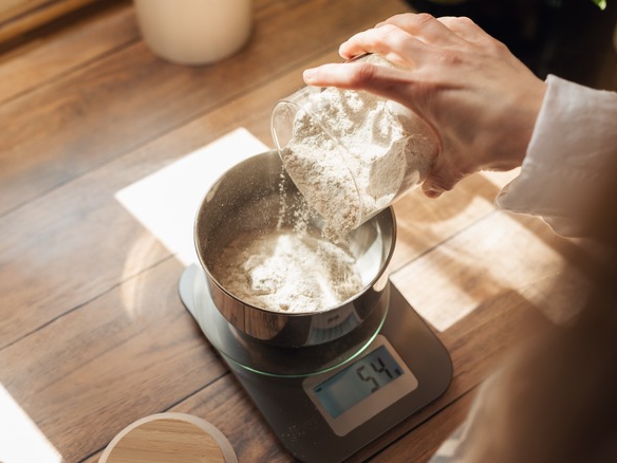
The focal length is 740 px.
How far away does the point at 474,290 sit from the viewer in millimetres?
972

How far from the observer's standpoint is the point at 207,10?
44.9 inches

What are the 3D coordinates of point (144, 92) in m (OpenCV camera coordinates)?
(-0.26, -0.22, 1.18)

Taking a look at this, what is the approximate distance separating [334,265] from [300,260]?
4 cm

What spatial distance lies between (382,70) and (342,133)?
0.08 metres

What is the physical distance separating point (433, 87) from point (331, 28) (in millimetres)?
626

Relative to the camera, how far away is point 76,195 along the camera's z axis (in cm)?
106

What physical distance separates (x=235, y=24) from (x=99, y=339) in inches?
21.7

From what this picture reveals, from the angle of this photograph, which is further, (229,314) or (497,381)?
(229,314)

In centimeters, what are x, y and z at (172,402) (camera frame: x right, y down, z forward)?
(-16, 20, 88)

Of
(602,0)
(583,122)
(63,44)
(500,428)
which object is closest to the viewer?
(500,428)

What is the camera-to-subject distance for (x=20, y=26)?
123 cm

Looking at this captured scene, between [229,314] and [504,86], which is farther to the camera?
[229,314]

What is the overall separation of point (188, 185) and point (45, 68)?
1.15ft

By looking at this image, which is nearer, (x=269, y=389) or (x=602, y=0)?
(x=269, y=389)

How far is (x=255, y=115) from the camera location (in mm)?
1144

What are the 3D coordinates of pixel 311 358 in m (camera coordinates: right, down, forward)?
(0.00, 0.15, 0.86)

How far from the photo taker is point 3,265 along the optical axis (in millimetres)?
989

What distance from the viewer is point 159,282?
0.98 meters

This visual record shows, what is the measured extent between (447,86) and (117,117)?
0.63m

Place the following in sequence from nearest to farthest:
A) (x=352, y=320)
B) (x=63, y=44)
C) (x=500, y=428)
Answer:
(x=500, y=428) → (x=352, y=320) → (x=63, y=44)

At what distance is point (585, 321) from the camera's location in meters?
0.24

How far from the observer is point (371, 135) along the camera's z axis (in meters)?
0.72
